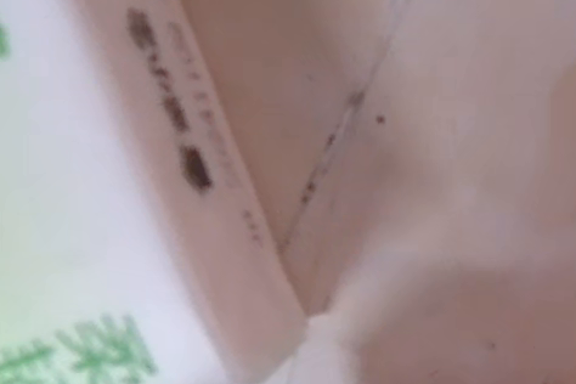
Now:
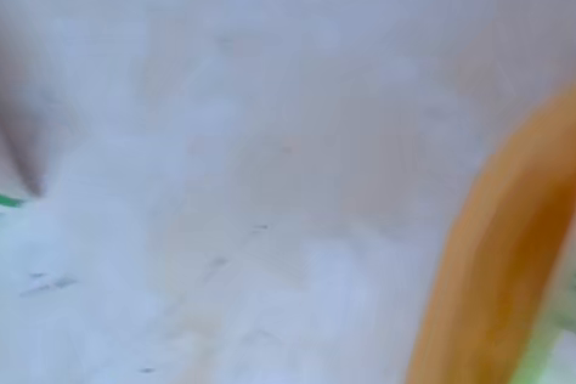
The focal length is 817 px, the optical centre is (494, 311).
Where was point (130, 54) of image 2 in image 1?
[562, 45]
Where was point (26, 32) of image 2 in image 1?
out of view
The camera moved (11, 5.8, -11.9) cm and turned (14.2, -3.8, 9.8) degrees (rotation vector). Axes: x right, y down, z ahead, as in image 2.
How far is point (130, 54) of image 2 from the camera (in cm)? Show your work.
In image 1: (562, 45)
Lens distortion: small, but non-square pixels can throw off triangulation
Depth by eye ≈ 22.1 cm
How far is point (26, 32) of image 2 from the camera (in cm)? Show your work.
In image 1: out of view, so can't triangulate
Depth by eye ≈ 22.3 cm
